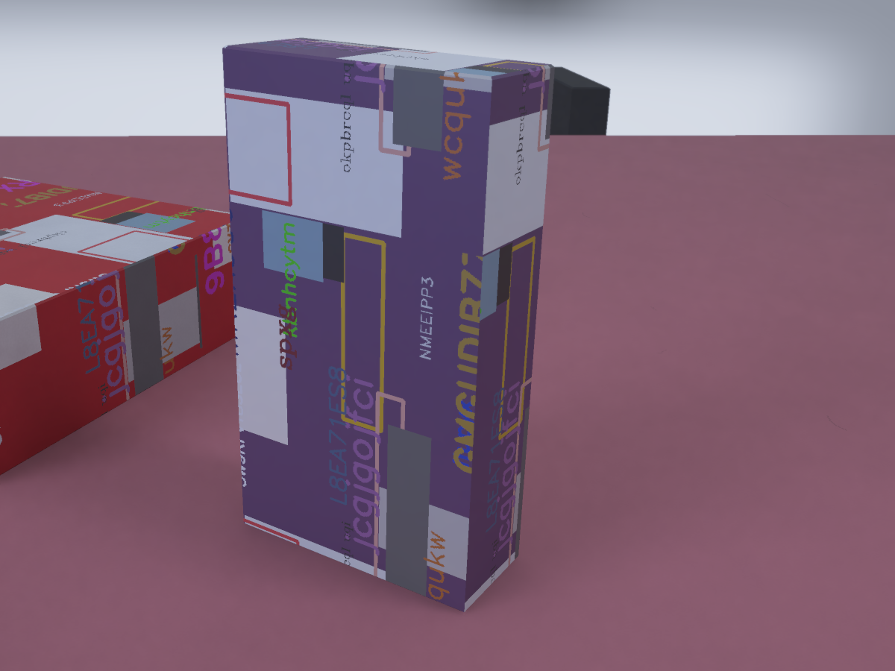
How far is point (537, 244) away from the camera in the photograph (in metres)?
0.31

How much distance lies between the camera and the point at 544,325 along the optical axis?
56.5 centimetres

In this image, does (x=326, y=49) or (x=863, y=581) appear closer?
(x=326, y=49)

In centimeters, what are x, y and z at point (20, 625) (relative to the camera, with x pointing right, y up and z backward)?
(-13.2, -9.0, -31.1)

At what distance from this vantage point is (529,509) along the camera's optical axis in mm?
384

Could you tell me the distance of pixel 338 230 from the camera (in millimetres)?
303

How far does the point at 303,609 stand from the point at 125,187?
22.73 inches

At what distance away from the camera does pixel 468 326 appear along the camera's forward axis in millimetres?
289

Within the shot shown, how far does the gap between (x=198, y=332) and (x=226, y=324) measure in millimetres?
24

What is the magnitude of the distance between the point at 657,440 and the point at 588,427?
3.0cm

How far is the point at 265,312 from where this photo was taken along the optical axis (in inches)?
12.96

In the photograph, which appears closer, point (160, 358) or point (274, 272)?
point (274, 272)

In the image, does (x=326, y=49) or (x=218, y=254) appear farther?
(x=218, y=254)

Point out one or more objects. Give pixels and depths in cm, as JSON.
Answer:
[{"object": "box", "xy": [386, 301], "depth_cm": 30.2}]

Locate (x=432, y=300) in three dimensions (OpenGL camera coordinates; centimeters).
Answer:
(-0.4, 1.0, -29.3)

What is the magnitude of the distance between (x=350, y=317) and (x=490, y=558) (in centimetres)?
9.3

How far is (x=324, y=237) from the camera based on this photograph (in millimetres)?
307

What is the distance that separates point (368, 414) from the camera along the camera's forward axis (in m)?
0.32
